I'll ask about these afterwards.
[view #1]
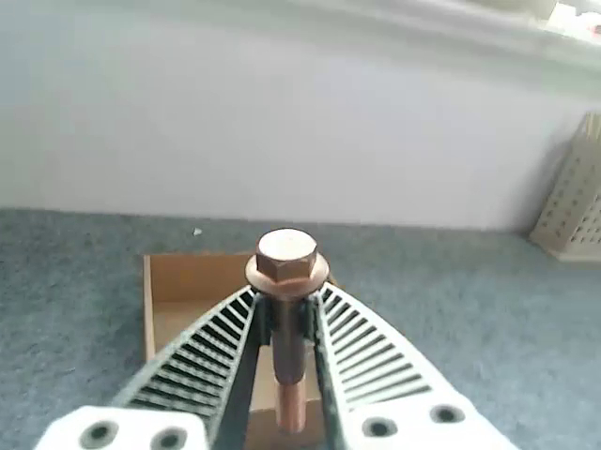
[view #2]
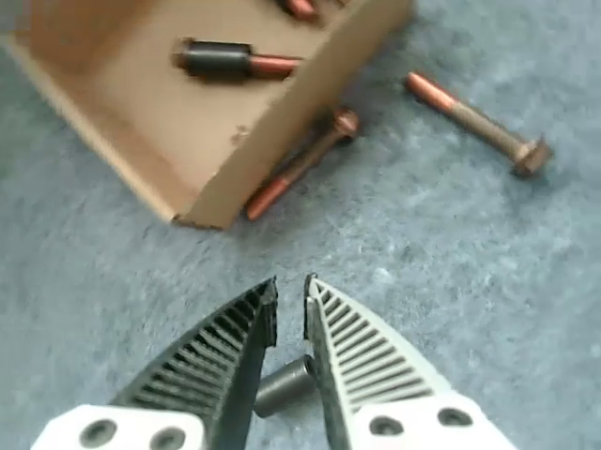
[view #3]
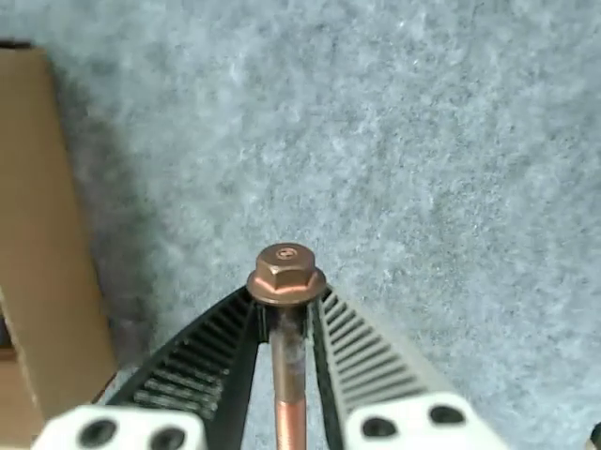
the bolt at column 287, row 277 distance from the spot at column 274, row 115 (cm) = 6.7
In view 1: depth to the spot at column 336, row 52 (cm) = 43.6
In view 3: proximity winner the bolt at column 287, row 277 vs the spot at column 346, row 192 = bolt at column 287, row 277
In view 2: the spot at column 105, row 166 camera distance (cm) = 26.3
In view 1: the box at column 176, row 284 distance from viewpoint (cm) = 36.2
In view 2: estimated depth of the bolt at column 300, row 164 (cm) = 21.5
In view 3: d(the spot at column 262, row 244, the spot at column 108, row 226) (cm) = 6.5
